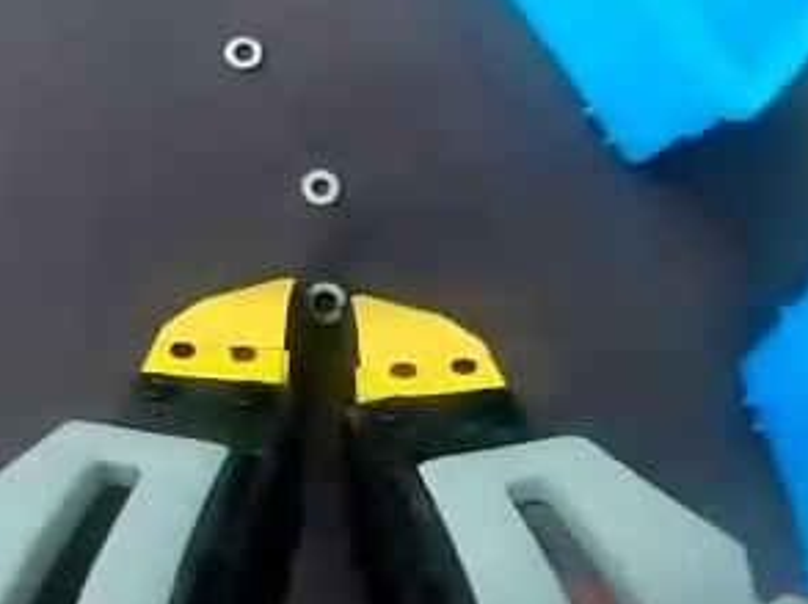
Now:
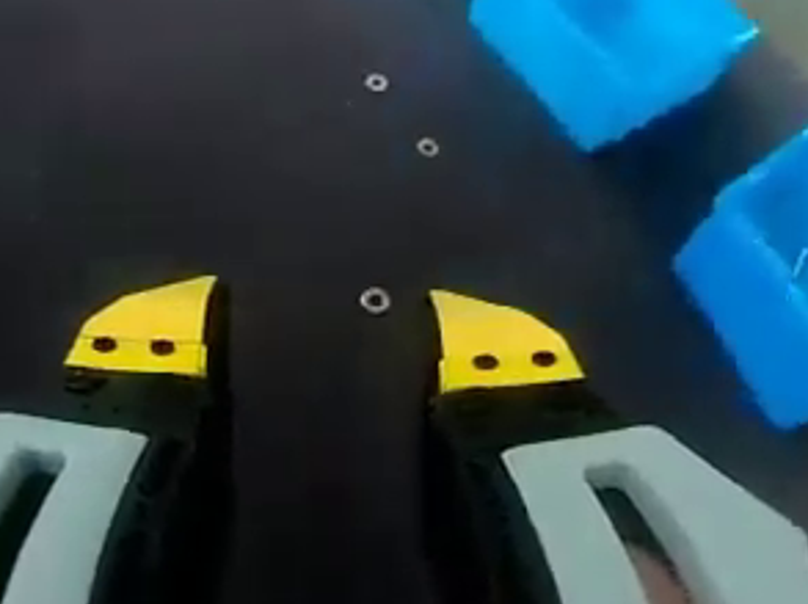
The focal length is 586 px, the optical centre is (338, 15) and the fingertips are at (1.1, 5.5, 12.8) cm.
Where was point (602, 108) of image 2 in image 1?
[666, 88]
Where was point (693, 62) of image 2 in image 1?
out of view
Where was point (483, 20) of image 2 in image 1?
out of view
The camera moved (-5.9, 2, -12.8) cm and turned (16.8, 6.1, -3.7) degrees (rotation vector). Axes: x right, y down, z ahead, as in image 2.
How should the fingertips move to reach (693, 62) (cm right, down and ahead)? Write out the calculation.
Match in image 1: out of view, so can't triangulate
Estimated depth ≈ 25.6 cm
Right of the camera ≈ 17.9 cm
Down from the camera ≈ 2.3 cm
From the fingertips = (right, down, depth) - fingertips = (17.9, 2.3, 25.6) - (1.1, 5.5, 12.8) = (16.8, -3.2, 12.8) cm
Between the fingers? no
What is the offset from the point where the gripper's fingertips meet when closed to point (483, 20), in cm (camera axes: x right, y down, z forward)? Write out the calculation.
Match in image 1: out of view, so can't triangulate
Estimated depth ≈ 31.5 cm
Right of the camera ≈ 8.0 cm
Down from the camera ≈ 0.3 cm
From the fingertips = (right, down, depth) - fingertips = (8.0, 0.3, 31.5) - (1.1, 5.5, 12.8) = (6.9, -5.2, 18.7) cm
Between the fingers? no
